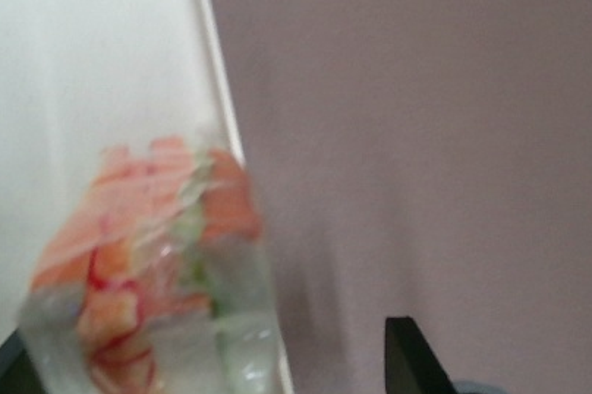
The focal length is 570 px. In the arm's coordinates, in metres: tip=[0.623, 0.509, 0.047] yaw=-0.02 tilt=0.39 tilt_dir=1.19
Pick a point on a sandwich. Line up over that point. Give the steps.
Sandwich: pixel (169, 306)
Where the gripper would land: (224, 323)
Error right in the image ~ -0.015 m
Error up in the image ~ 0.007 m
Image right, in the arm's axes = (cos(yaw), sin(yaw)) = (cos(-0.02), sin(-0.02)) = (1.000, -0.020)
Image up, in the arm's axes = (-sin(yaw), cos(yaw)) = (0.020, 1.000)
Move = error right * image right + error up * image up = -0.015 * (1.000, -0.020) + 0.007 * (0.020, 1.000) = (-0.015, 0.007) m
New position = tip + move = (0.623, 0.509) + (-0.015, 0.007) = (0.608, 0.516) m
Distance to move = sqrt((-0.015)**2 + 0.007**2) = 0.017 m
Lined up before the move (within 0.02 m)? 0.017 < 0.02, so yes
